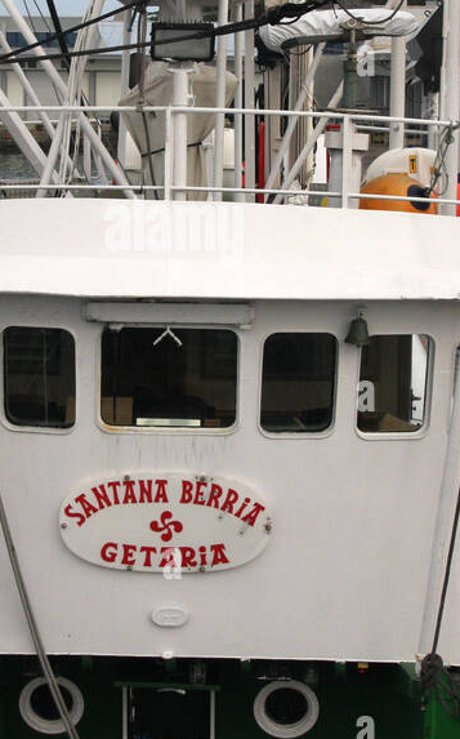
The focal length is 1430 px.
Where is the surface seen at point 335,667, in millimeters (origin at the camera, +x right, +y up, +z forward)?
(635, -1794, 8809)

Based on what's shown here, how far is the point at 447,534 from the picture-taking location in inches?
335

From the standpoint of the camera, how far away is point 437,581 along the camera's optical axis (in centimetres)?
849

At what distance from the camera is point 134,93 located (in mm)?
10894

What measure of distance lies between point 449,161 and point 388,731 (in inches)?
147

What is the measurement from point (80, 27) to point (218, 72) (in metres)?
1.01

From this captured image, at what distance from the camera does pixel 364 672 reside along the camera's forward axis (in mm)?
8889

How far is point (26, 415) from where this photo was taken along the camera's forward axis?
8.43 metres

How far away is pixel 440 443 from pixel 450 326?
0.69 metres

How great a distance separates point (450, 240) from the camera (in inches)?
349

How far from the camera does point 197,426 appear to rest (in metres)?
8.36

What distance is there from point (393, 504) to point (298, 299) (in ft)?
4.43

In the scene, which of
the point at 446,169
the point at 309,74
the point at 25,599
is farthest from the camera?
the point at 309,74

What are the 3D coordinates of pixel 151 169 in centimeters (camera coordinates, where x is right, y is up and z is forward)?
(-58, 148, 1054)

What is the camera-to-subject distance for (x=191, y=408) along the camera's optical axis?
27.6 feet

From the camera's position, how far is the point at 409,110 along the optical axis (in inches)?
1931

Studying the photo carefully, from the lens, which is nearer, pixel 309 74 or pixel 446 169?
pixel 446 169

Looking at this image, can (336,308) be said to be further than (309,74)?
No

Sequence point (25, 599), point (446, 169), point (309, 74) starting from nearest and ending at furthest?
point (25, 599)
point (446, 169)
point (309, 74)

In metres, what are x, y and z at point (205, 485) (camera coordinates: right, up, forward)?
(-0.14, -0.66, 8.28)

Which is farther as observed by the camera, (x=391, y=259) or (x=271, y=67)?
(x=271, y=67)

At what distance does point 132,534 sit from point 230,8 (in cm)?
404

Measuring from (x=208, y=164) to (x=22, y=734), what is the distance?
443 cm
